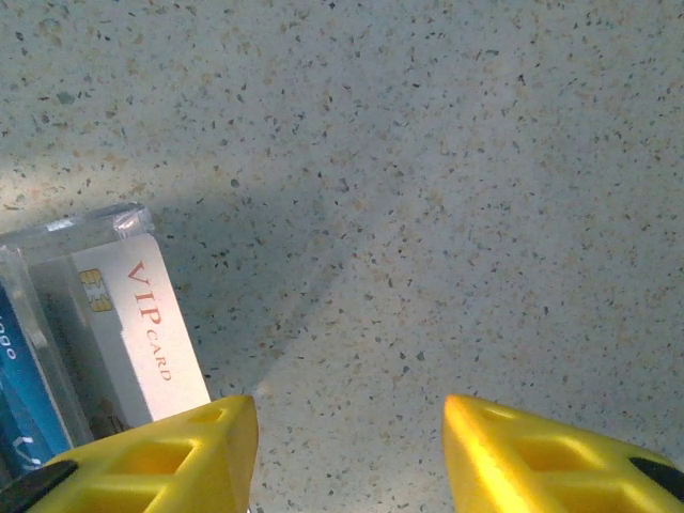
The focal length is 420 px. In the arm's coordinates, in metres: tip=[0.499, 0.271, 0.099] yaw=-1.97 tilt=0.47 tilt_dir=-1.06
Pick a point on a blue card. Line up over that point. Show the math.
Blue card: at (21, 406)
Where the gripper would land: (288, 328)
Gap right in the picture ≈ -0.077 m
Gap up in the picture ≈ -0.003 m
Picture right, in the arm's axes = (cos(yaw), sin(yaw)) = (cos(-1.97), sin(-1.97)) = (-0.389, -0.921)
Picture up, in the arm's axes = (-sin(yaw), cos(yaw)) = (0.921, -0.389)
Move = gap right × picture right + gap up × picture up = -0.077 × (-0.389, -0.921) + (-0.003) × (0.921, -0.389) = (0.027, 0.072) m
New position = tip + move = (0.499, 0.271) + (0.027, 0.072) = (0.526, 0.343) m
Length of the move = √(0.027² + 0.072²) = 0.077 m
Lined up before the move (within 0.02 m)? 0.077 ≥ 0.02, so no
